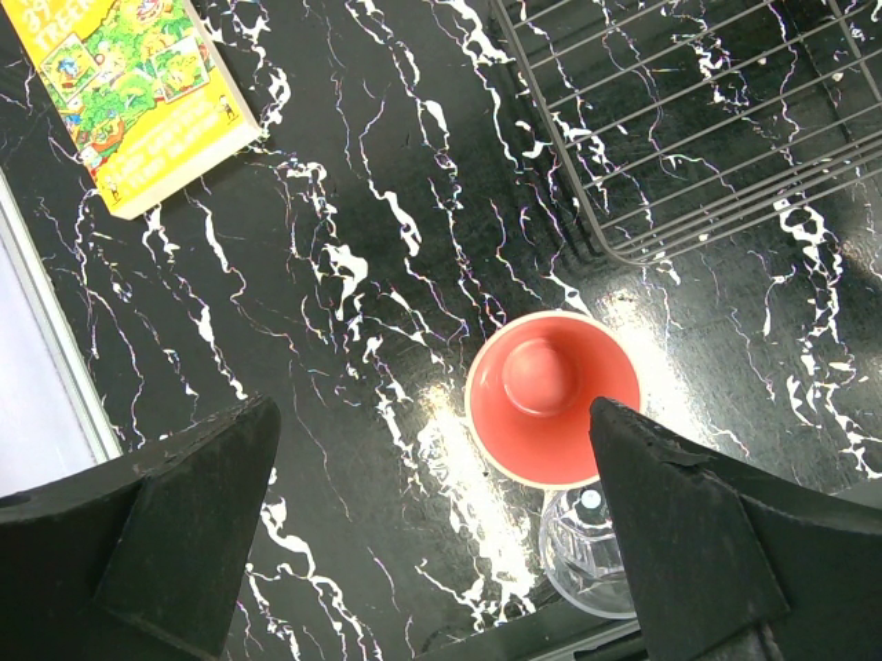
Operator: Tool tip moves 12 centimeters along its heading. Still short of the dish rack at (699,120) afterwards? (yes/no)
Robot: yes
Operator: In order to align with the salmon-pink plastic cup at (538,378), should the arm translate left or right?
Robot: Right, as far as I can tell.
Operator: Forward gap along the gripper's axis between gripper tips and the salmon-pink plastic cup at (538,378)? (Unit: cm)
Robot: Something like 14.5 centimeters.
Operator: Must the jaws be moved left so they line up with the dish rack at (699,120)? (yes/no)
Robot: no
